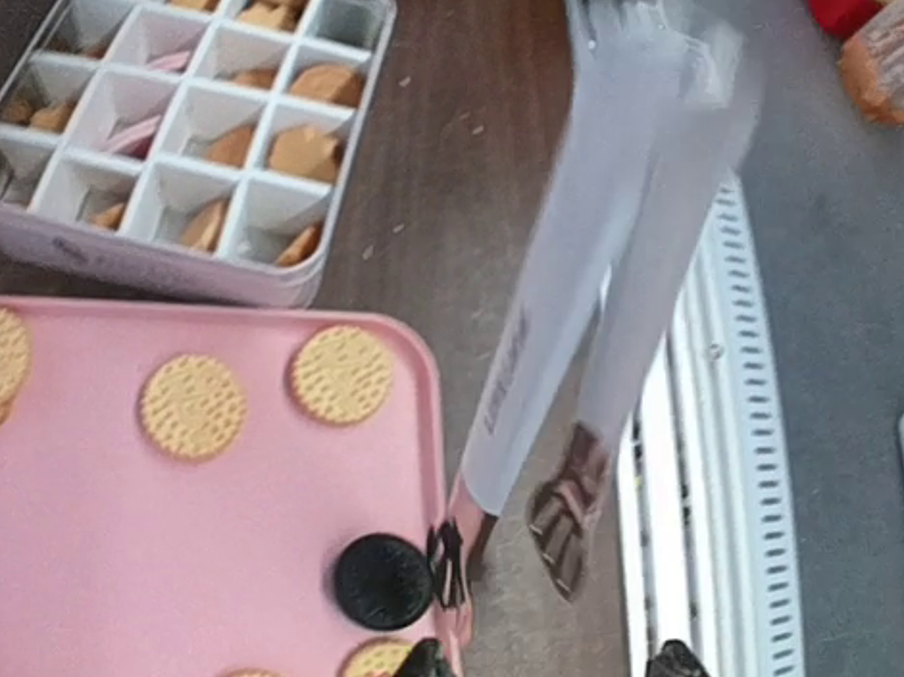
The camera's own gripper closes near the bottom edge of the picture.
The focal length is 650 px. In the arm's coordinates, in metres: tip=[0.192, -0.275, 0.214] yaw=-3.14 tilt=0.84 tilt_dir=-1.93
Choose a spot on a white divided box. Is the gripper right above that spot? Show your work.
White divided box: pixel (93, 166)
Where the gripper would land: (387, 594)
Error right in the picture ≈ -0.158 m
Error up in the picture ≈ 0.167 m
Picture right, in the arm's axes = (cos(yaw), sin(yaw)) = (cos(-3.14), sin(-3.14)) = (-1.000, -0.002)
Picture up, in the arm's axes = (-sin(yaw), cos(yaw)) = (0.002, -1.000)
Move = error right × picture right + error up × picture up = -0.158 × (-1.000, -0.002) + 0.167 × (0.002, -1.000) = (0.158, -0.167) m
Goal = tip + move = (0.192, -0.275) + (0.158, -0.167) = (0.350, -0.442) m
Length of the move = √(0.158² + (-0.167)²) = 0.230 m
Lined up (within 0.02 m)? 0.230 ≥ 0.02, so no
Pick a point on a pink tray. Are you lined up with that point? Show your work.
Pink tray: pixel (100, 576)
Where the gripper would land: (387, 594)
Error right in the picture ≈ -0.131 m
Error up in the picture ≈ -0.006 m (measured parallel to the ground, though from here the point appears above the landing spot)
Picture right, in the arm's axes = (cos(yaw), sin(yaw)) = (cos(-3.14), sin(-3.14)) = (-1.000, -0.002)
Picture up, in the arm's axes = (-sin(yaw), cos(yaw)) = (0.002, -1.000)
Move = error right × picture right + error up × picture up = -0.131 × (-1.000, -0.002) + (-0.006) × (0.002, -1.000) = (0.131, 0.006) m
Goal = tip + move = (0.192, -0.275) + (0.131, 0.006) = (0.323, -0.269) m
Length of the move = √(0.131² + 0.006²) = 0.131 m
Lined up (within 0.02 m)? 0.131 ≥ 0.02, so no
